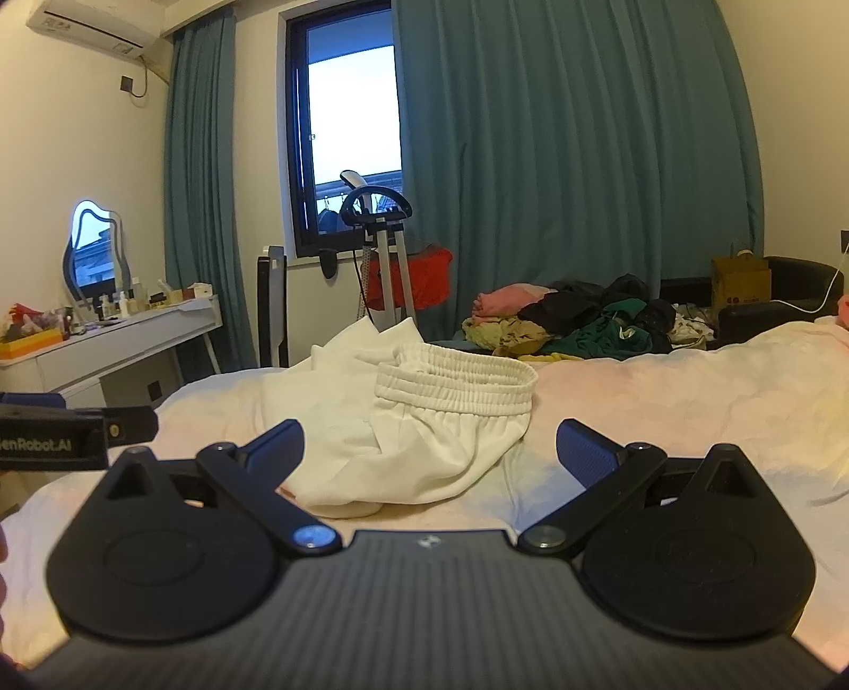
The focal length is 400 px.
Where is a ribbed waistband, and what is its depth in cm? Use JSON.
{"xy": [429, 377], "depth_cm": 45.6}
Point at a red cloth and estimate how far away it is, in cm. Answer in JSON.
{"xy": [429, 267], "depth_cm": 135.2}
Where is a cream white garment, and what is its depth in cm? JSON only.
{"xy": [402, 420], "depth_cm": 43.9}
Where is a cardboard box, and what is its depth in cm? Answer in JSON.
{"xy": [741, 278], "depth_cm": 115.9}
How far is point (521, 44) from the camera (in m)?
1.396
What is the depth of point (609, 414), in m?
0.481
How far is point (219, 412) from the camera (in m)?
0.585
